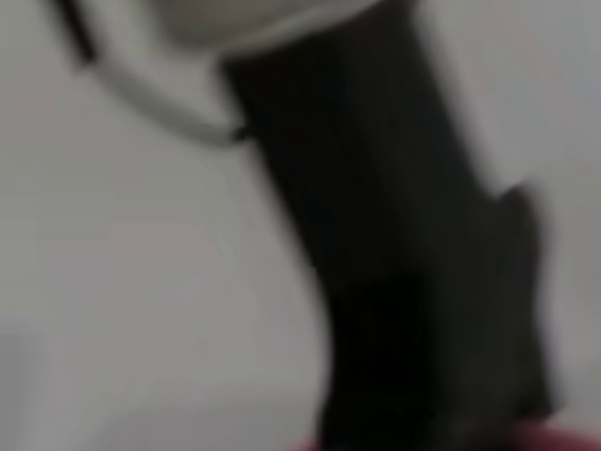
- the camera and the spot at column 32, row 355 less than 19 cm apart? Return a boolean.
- false
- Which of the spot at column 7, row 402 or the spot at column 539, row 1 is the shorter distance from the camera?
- Checking the spot at column 7, row 402 against the spot at column 539, row 1, the one with less depth is the spot at column 7, row 402.
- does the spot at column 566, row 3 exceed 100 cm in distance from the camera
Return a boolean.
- false
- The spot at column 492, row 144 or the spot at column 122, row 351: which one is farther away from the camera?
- Between the spot at column 492, row 144 and the spot at column 122, row 351, the one lying at greater depth is the spot at column 492, row 144.
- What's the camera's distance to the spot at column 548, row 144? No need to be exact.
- The camera is separated from the spot at column 548, row 144 by 50 cm.
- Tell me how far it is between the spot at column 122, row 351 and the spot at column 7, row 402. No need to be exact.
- A straight line from the spot at column 122, row 351 to the spot at column 7, row 402 would be 4 cm long.
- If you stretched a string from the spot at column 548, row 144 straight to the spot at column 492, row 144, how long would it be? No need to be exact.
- As the crow flies, the spot at column 548, row 144 to the spot at column 492, row 144 is 2 cm.
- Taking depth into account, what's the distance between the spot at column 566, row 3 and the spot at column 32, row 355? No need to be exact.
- The distance separating the spot at column 566, row 3 and the spot at column 32, row 355 is roughly 28 cm.
